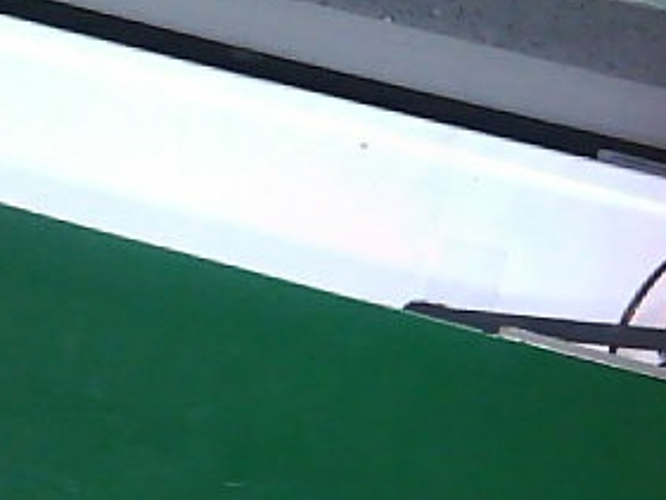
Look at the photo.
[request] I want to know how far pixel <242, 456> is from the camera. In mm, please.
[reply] 361 mm
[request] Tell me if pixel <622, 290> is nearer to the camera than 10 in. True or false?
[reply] false
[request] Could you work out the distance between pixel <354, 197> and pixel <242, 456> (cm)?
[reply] 19.1 cm
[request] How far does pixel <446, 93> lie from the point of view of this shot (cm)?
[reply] 55.3 cm
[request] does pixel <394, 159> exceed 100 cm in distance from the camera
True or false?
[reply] false
